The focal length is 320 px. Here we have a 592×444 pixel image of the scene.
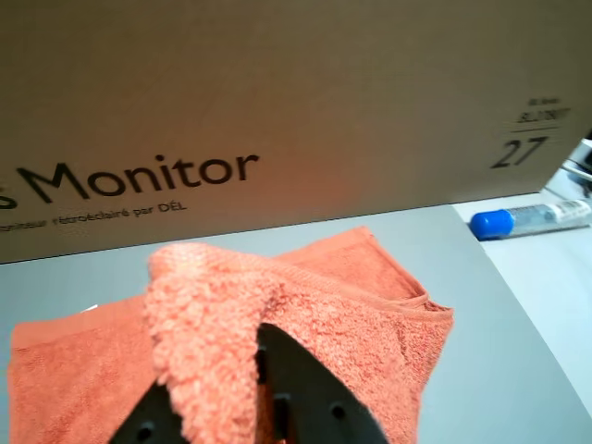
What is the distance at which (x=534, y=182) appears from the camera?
340 mm

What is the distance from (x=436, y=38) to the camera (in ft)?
0.670

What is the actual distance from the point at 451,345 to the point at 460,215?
5.79 inches

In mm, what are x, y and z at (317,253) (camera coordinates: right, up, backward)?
(46, -10, -310)

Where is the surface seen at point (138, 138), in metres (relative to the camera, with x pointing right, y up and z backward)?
(-0.092, 0.073, -0.225)

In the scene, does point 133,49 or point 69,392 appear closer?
point 133,49

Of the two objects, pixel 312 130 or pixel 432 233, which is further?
pixel 432 233

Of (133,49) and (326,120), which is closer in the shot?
(133,49)

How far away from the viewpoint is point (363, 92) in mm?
225

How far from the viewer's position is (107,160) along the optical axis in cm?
23.6

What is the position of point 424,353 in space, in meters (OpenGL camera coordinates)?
(0.118, -0.085, -0.247)

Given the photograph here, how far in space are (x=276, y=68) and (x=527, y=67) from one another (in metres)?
0.187

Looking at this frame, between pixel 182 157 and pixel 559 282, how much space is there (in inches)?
13.71

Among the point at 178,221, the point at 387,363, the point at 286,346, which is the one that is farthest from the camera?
the point at 178,221

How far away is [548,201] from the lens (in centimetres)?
34.8

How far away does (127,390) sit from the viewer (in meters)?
0.226

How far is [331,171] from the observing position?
28.0 centimetres

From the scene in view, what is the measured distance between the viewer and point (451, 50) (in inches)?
8.35

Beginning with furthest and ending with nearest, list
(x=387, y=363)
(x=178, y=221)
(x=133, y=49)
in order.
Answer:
(x=178, y=221) > (x=387, y=363) > (x=133, y=49)

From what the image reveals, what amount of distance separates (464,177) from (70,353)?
1.259ft

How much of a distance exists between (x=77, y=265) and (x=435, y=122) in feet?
1.125

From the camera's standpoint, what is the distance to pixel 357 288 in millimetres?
278

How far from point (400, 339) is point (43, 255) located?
13.06 inches
